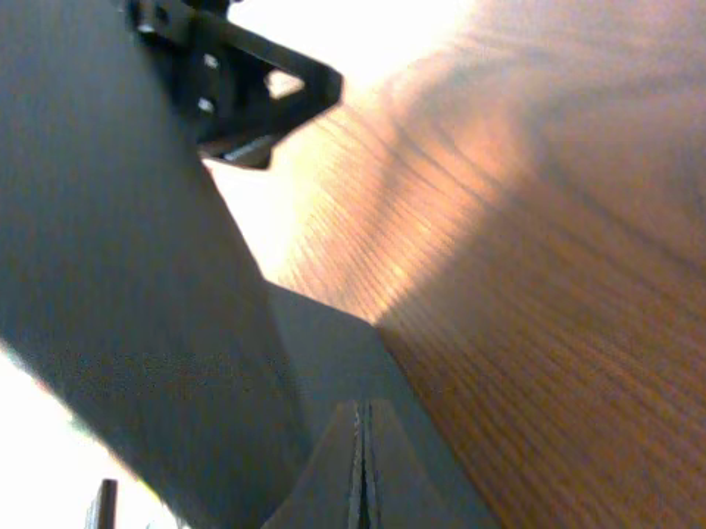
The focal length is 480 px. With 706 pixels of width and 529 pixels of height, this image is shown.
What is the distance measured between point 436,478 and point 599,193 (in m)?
0.14

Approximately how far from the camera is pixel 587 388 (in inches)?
7.27

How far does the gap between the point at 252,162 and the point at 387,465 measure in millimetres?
226

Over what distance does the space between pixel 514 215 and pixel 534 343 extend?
7.1 centimetres

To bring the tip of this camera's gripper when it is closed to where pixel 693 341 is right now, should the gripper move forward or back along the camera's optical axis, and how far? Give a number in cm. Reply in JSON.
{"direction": "forward", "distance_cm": 6.6}

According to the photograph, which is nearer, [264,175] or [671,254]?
[671,254]

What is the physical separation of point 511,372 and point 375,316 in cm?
11.5

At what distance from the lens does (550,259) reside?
219mm

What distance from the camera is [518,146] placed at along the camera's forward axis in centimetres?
26.2

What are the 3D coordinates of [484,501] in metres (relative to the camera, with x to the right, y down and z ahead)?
(0.057, 0.102, 0.204)

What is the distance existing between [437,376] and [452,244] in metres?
0.08

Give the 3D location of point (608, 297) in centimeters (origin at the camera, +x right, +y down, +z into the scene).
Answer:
(10.3, 1.3, 19.1)

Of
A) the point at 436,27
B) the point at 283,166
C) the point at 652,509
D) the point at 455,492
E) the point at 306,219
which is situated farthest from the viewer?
the point at 283,166

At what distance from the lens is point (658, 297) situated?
6.89 inches

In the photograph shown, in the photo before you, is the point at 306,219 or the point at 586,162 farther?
the point at 306,219

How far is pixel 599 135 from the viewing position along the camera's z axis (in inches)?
8.69

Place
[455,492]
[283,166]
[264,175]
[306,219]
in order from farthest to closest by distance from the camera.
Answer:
[264,175]
[283,166]
[306,219]
[455,492]

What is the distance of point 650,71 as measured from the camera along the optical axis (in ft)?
0.69

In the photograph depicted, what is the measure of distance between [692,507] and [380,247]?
9.02 inches

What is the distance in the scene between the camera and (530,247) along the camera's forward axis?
0.759ft

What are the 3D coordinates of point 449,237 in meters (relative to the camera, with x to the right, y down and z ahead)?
(0.057, -0.016, 0.283)

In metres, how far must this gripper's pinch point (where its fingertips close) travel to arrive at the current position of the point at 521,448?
0.13

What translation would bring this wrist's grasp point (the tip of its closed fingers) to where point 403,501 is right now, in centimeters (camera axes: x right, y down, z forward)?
(0.6, -0.6, -3.7)

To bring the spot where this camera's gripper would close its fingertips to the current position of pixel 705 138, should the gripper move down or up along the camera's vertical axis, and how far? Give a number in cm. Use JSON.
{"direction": "up", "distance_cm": 8.3}

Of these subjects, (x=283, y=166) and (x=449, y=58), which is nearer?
(x=449, y=58)

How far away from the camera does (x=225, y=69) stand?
0.749ft

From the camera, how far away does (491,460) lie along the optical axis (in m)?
0.21
